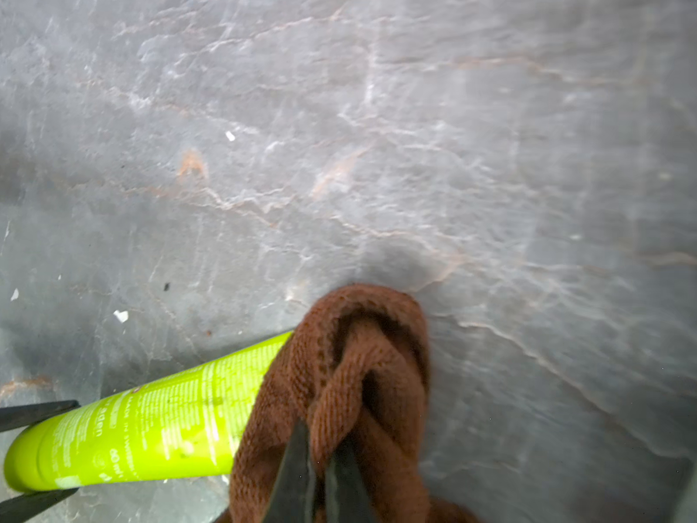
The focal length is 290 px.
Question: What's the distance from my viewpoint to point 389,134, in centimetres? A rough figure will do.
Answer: It's about 11 cm away.

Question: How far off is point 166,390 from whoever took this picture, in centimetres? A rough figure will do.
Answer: About 11 cm from the camera.

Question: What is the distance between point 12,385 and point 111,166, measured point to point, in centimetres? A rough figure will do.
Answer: 16 cm

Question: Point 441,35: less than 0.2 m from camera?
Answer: Yes

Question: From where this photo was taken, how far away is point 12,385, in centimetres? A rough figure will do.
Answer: About 17 cm from the camera.

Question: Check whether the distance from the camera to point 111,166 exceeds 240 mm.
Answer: No

